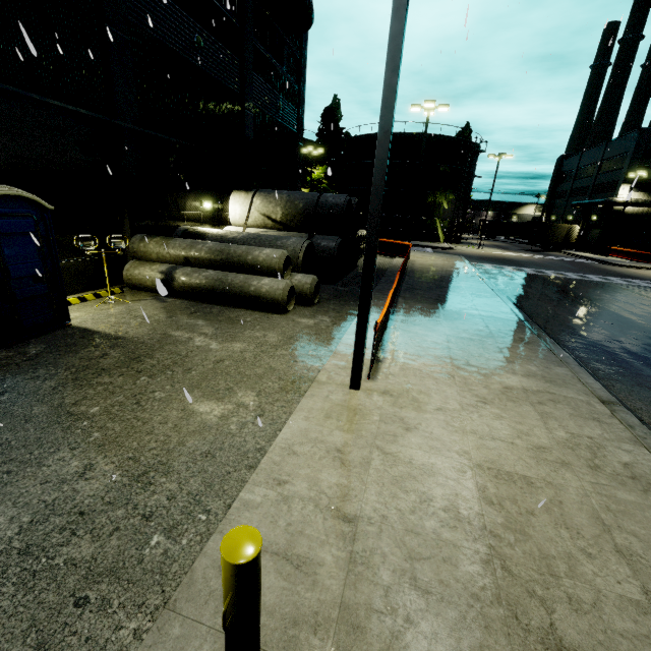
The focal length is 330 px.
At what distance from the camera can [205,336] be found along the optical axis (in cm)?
774

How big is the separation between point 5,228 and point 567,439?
407 inches

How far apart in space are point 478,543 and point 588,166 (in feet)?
223

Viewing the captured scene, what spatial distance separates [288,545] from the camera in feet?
9.68

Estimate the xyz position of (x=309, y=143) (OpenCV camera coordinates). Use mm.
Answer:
(-2243, -25834, 46312)

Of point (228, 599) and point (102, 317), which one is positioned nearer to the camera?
point (228, 599)

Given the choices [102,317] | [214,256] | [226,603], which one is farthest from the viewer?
[214,256]

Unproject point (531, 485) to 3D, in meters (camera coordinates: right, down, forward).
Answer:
(2.44, 1.90, 3.85)

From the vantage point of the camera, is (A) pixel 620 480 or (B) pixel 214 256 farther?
(B) pixel 214 256

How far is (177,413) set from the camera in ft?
16.0

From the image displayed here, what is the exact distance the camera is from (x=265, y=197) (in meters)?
14.9

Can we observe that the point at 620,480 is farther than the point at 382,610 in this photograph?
Yes

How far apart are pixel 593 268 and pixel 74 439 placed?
3812cm

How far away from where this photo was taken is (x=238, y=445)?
434 centimetres

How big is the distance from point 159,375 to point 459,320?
825cm

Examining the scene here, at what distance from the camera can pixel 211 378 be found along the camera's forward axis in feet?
19.4

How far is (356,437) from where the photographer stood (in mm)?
4434

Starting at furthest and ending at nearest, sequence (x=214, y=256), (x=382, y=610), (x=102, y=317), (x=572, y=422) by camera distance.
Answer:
(x=214, y=256)
(x=102, y=317)
(x=572, y=422)
(x=382, y=610)

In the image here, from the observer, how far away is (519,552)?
3.05m

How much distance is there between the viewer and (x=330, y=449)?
418cm

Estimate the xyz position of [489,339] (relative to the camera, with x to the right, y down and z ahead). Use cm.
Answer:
(434, 36, 859)

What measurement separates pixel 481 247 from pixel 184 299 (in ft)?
133

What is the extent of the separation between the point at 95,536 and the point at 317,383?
3.49 metres
